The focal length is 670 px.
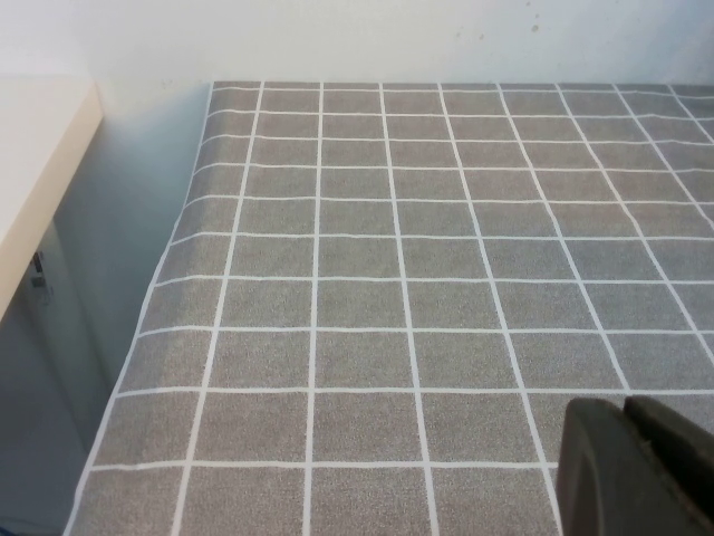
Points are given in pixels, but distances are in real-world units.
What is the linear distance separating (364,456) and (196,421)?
7.7 centimetres

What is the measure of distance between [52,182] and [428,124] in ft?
0.914

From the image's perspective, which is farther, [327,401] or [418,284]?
[418,284]

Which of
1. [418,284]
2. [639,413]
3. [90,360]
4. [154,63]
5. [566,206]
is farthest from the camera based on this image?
[90,360]

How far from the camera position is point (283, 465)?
11.33 inches

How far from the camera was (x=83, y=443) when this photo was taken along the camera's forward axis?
0.760 m

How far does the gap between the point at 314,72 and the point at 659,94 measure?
292 mm

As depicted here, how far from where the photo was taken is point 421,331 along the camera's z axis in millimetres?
352

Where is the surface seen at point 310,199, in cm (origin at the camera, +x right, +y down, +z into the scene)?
(-2.7, -5.1, 44.0)

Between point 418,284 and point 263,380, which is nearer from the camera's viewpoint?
point 263,380

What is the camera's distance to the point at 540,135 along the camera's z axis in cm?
51.5

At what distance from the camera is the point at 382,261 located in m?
0.394

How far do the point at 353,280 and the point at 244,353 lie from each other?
0.079 meters

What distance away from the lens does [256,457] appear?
0.290m

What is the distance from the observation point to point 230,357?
33.3cm

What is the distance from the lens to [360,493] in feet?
0.916

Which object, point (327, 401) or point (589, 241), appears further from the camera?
point (589, 241)

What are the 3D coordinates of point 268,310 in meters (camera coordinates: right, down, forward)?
(-0.045, 0.018, 0.359)

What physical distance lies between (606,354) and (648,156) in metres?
0.217

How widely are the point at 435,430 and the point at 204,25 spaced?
387 millimetres

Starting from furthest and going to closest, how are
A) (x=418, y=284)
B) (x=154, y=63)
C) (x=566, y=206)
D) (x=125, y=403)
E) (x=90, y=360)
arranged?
(x=90, y=360) > (x=154, y=63) > (x=566, y=206) > (x=418, y=284) > (x=125, y=403)

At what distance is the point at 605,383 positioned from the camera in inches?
12.80

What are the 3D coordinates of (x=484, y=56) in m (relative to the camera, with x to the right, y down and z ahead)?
(0.111, -0.185, 0.568)
